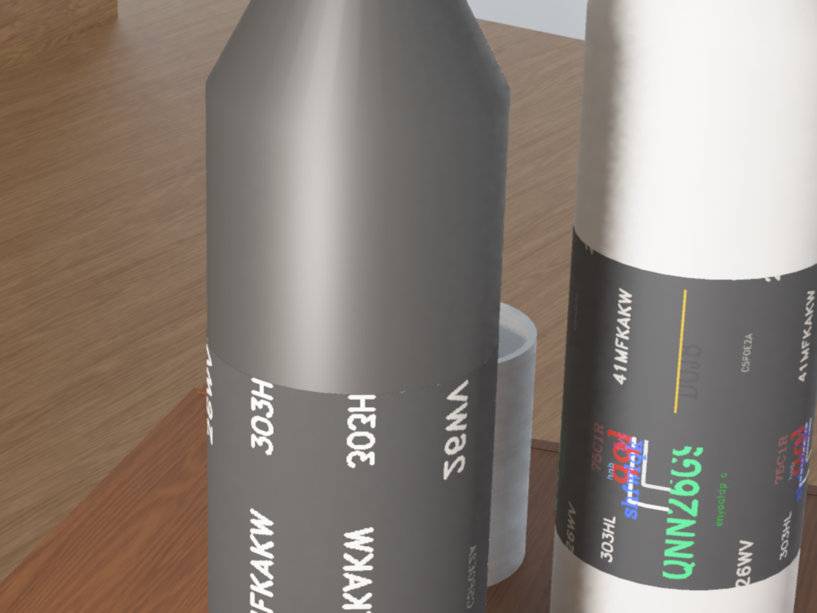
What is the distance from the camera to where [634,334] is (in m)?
0.748

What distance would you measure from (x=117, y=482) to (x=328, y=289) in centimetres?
31.7

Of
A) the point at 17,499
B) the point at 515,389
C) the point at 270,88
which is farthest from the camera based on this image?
the point at 17,499

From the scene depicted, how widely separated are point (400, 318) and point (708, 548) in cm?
18.7

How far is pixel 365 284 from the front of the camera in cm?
63.1

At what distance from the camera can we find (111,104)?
5195 millimetres

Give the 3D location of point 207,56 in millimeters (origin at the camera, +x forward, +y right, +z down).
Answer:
(5571, -493, -614)

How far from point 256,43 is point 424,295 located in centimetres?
8.4

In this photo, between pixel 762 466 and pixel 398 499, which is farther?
pixel 762 466

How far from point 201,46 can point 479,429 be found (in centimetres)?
504.7

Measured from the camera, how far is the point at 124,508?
0.903 metres

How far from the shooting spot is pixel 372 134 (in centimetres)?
61.4

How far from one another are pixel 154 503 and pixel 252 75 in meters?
0.322

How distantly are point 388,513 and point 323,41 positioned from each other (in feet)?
0.461

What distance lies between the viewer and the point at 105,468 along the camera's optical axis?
3.523 metres

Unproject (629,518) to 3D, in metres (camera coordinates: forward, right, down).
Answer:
(0.773, 0.075, 0.072)

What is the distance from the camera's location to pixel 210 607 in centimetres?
70.9

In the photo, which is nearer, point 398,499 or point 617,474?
point 398,499

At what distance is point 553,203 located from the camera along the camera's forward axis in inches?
184.29

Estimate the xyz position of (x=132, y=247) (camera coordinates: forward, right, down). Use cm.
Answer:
(438.7, -53.5, -11.5)

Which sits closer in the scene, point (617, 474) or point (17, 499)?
point (617, 474)

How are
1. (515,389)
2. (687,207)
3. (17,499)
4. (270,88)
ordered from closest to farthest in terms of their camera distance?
(270,88) → (687,207) → (515,389) → (17,499)

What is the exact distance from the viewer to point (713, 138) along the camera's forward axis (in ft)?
2.341
